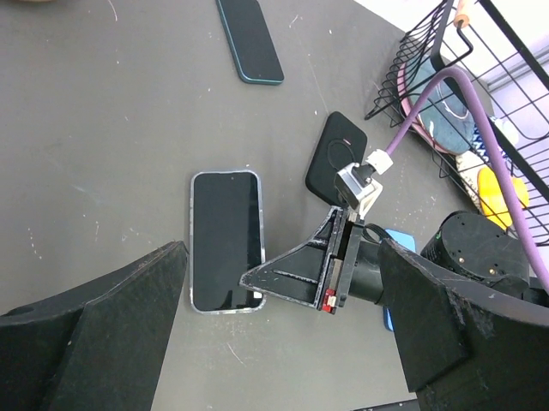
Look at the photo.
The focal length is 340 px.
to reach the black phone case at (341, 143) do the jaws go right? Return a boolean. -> true
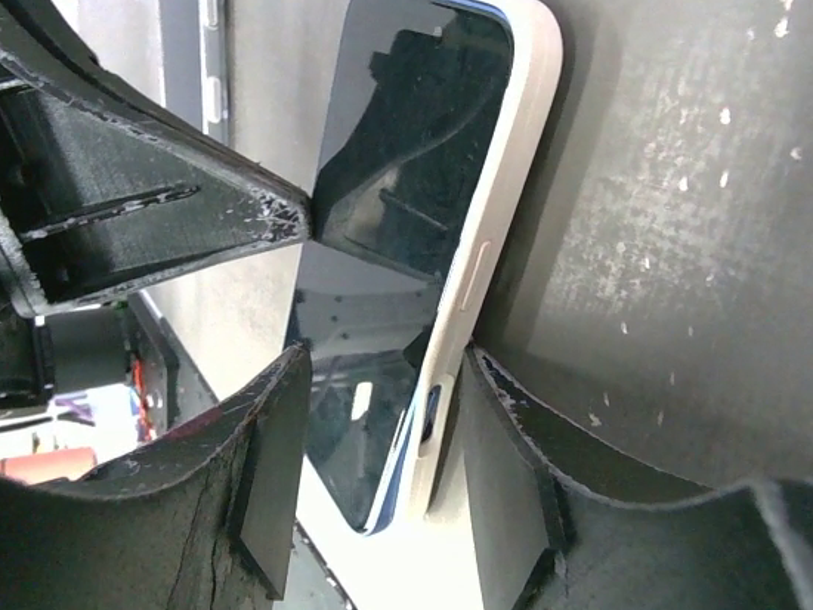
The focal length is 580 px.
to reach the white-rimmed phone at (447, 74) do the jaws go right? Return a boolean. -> true
